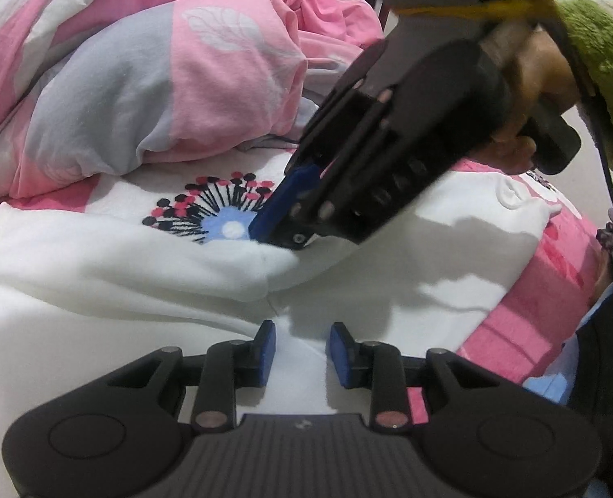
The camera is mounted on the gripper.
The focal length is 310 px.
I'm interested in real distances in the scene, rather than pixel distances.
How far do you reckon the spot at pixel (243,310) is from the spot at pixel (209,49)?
approx. 0.178 metres
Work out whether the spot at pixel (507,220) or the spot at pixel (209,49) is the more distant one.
the spot at pixel (507,220)
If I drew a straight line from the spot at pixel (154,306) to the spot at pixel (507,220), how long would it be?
approx. 0.345 metres
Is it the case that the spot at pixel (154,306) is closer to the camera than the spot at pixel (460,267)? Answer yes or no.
yes
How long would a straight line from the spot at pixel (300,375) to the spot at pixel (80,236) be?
approx. 0.141 metres
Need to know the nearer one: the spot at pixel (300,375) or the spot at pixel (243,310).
the spot at pixel (300,375)
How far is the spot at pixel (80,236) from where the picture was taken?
approx. 0.138 metres
